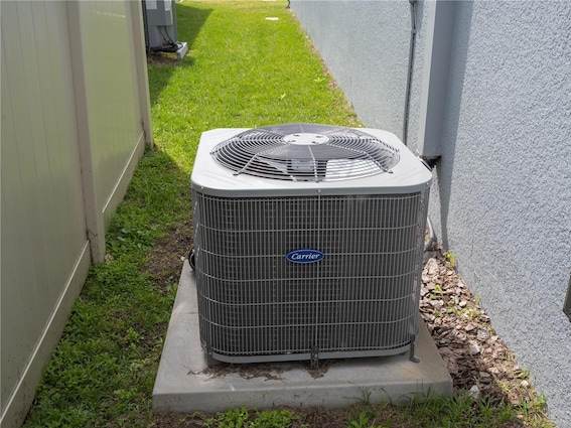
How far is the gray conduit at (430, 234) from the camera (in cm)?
404.3
